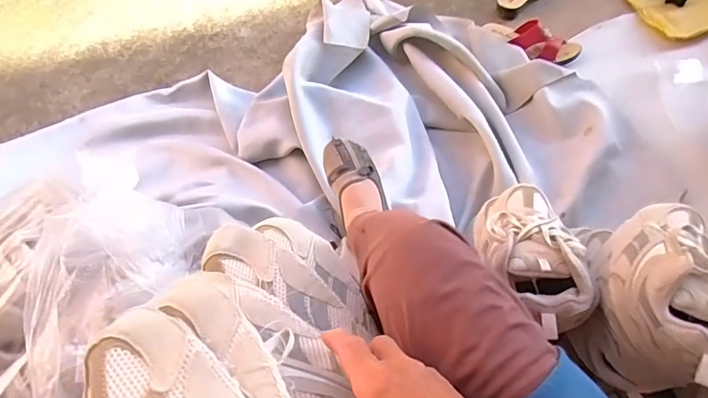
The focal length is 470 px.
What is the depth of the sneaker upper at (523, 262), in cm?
61.9
